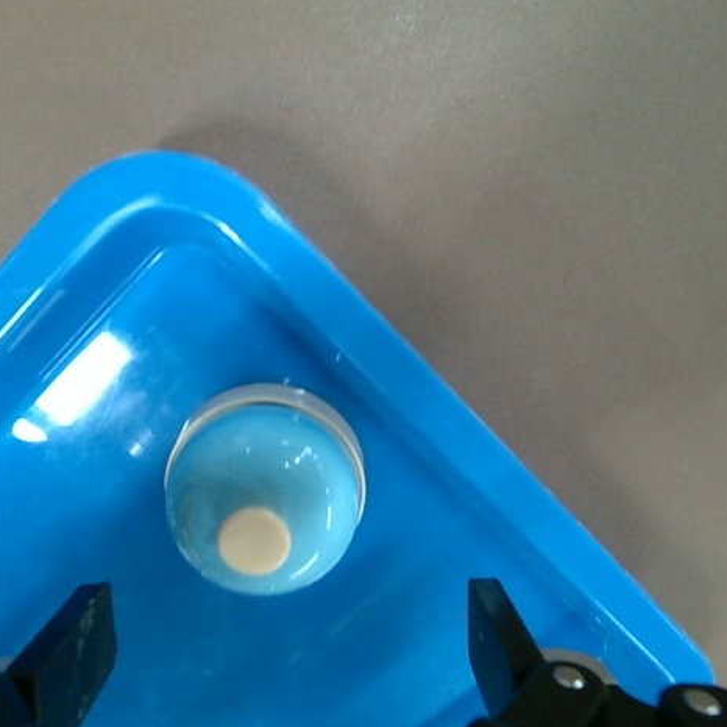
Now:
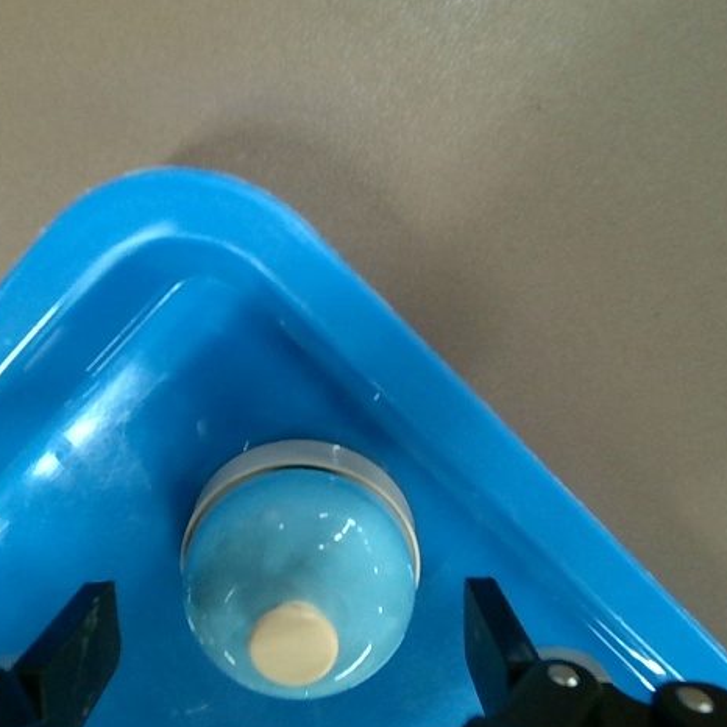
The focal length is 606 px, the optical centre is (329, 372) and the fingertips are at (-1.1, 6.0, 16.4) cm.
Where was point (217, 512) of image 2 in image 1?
[196, 438]
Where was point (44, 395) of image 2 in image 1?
[45, 348]
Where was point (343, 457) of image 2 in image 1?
[305, 398]
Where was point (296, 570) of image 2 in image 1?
[259, 484]
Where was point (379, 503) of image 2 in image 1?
[333, 436]
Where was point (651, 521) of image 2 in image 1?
[564, 459]
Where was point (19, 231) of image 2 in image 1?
[31, 204]
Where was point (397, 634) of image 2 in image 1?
[342, 543]
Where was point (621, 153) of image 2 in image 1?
[533, 146]
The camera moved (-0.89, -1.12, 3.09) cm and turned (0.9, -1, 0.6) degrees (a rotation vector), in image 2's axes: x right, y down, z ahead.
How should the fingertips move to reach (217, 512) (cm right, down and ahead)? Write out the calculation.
In image 1: (196, 438)
Lens distortion: small
With the camera's turn undone = (196, 438) rotated by (-0.9, 1, -0.6) degrees = (208, 449)
Disparity in y = 449 - 512 = -63 px
Pixels from centre = 449 - 372 = 77 px
Depth = (focal length * move down - pixels from centre * move ahead) / disparity = (606 * (-1.12) - 77 * 3.09) / (-63) = (-678.72 - 237.93) / (-63) = -916.65 / (-63) = 14.5 cm
Right of the camera = (x - centre x) * depth / focal length = (217 - 329) * 14.5 / 606 = -2.7 cm
Down from the camera = (y - centre y) * depth / focal length = (512 - 372) * 14.5 / 606 = 3.3 cm
Offset = (right, down, depth) - fingertips = (-2.7, 3.3, 14.5) - (-1.1, 6.0, 16.4) = (-1.6, -2.7, -1.9) cm
Would the fingertips close on that exact spot? no
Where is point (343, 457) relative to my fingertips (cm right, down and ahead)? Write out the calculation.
In image 1: (305, 398)
Lens distortion: small
With the camera's turn undone = (305, 398) rotated by (-0.9, 1, -0.6) degrees = (316, 408)
Disparity in y = 408 - 457 = -49 px
Pixels from centre = 408 - 372 = 36 px
Depth = (focal length * move down - pixels from centre * move ahead) / disparity = (606 * (-1.12) - 36 * 3.09) / (-49) = (-678.72 - 111.24) / (-49) = -789.96 / (-49) = 16.1 cm
Right of the camera = (x - centre x) * depth / focal length = (343 - 329) * 16.1 / 606 = 0.4 cm
Down from the camera = (y - centre y) * depth / focal length = (457 - 372) * 16.1 / 606 = 2.3 cm
Offset = (right, down, depth) - fingertips = (0.4, 2.3, 16.1) - (-1.1, 6.0, 16.4) = (1.5, -3.7, -0.3) cm
Would the fingertips close on that exact spot? no
